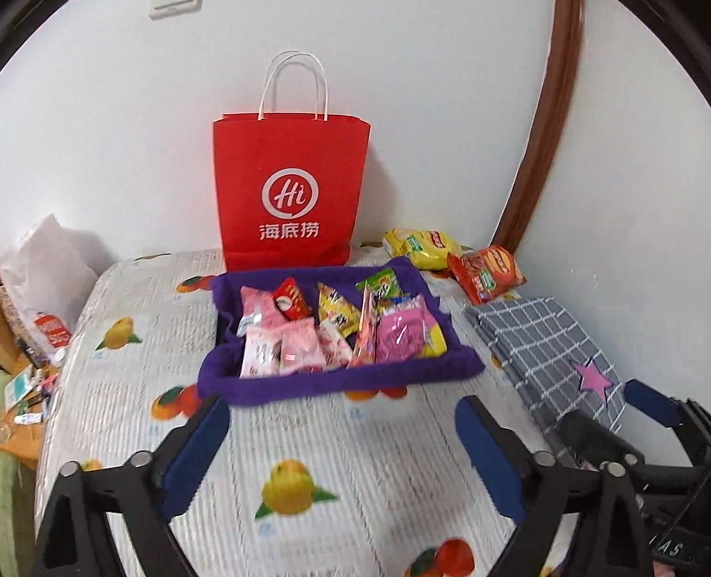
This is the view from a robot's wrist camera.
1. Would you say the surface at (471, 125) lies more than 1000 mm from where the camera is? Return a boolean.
False
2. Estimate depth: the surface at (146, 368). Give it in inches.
About 12.1 in.
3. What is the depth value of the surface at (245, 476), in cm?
About 23.5 cm.
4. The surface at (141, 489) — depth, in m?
About 0.045 m.
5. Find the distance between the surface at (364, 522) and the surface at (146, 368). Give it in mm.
About 330 mm.
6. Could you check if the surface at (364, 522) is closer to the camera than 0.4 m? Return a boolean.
True
